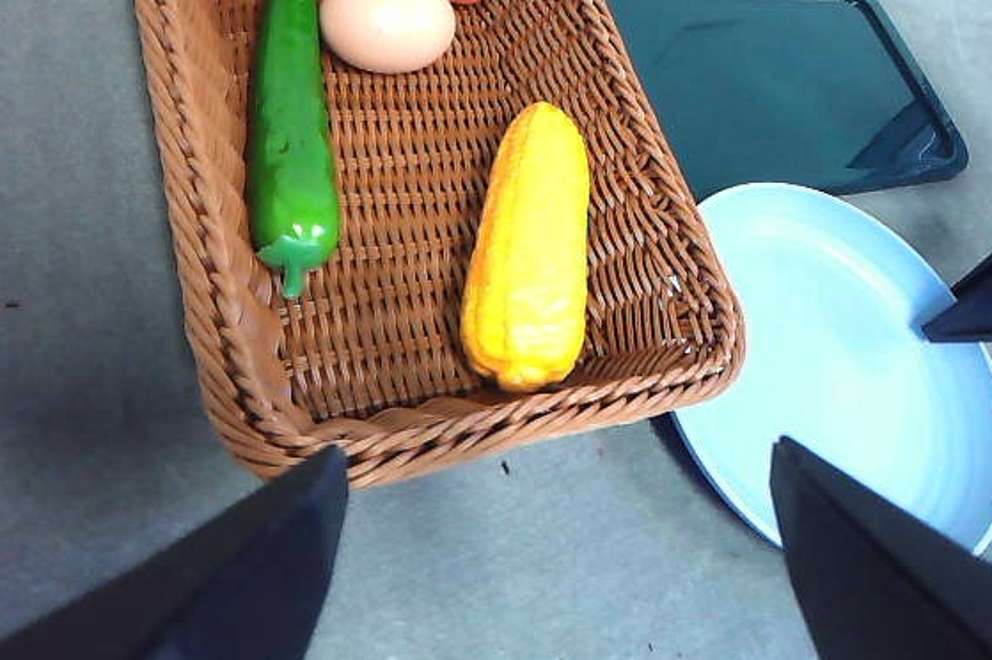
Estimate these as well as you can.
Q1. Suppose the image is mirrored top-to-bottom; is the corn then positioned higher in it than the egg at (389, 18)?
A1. yes

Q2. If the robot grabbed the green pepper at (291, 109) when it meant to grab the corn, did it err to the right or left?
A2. left

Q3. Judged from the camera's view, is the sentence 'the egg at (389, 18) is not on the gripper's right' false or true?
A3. true

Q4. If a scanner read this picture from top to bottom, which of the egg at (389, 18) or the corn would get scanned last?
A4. the corn

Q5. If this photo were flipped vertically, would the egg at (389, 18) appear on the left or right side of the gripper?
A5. left

